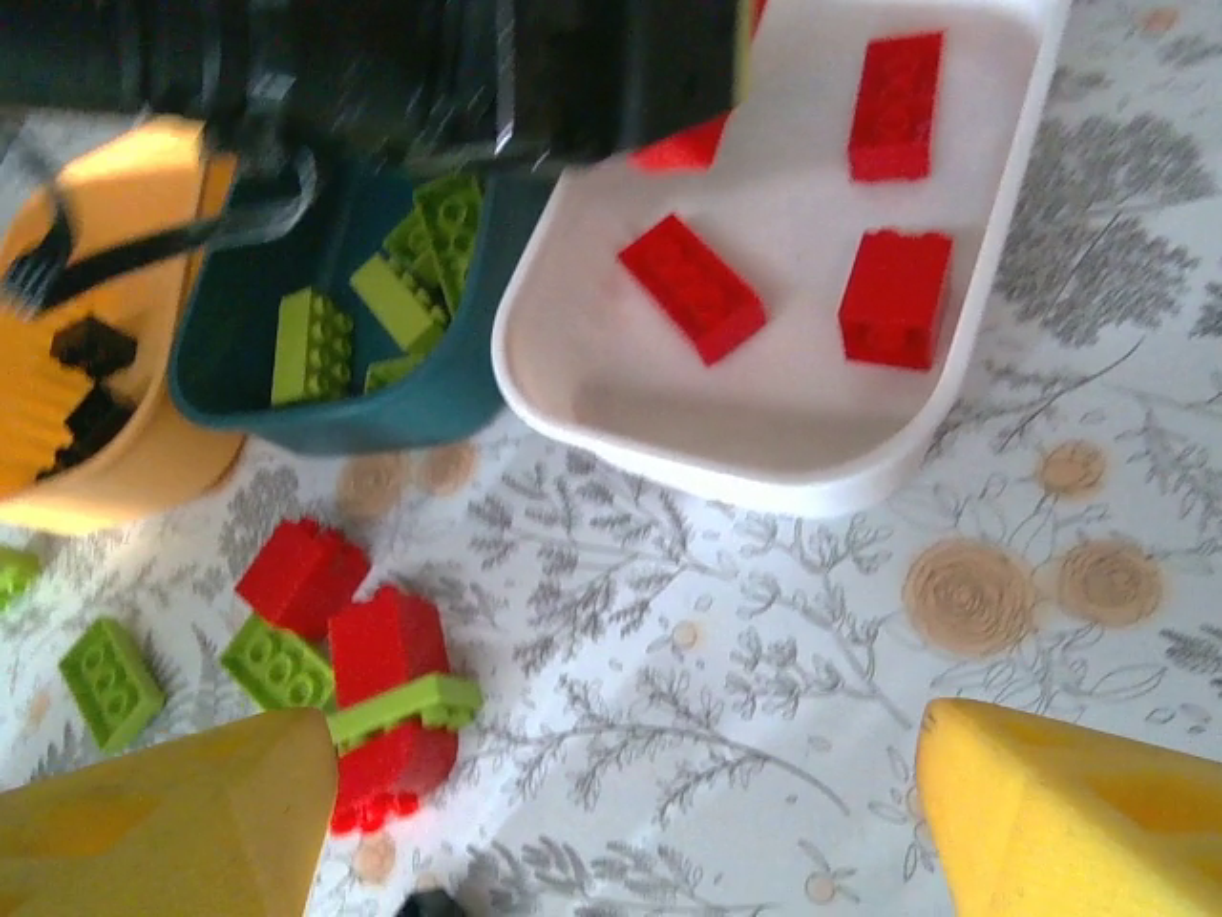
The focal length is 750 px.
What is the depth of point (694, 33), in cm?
17.1
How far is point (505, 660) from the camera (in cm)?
29.5
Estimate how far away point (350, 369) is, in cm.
38.6
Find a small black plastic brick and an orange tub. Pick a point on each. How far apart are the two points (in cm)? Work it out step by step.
Small black plastic brick: pixel (96, 348), depth ≈ 44.2 cm
Orange tub: pixel (146, 182), depth ≈ 46.9 cm
Difference in the image plane ≈ 11.1 cm
Depth difference = 46.9 - 44.2 = 2.7 cm
Distance = √(difference in the image plane² + depth difference²) = √(11.1² + 2.7²) = 11.4 cm
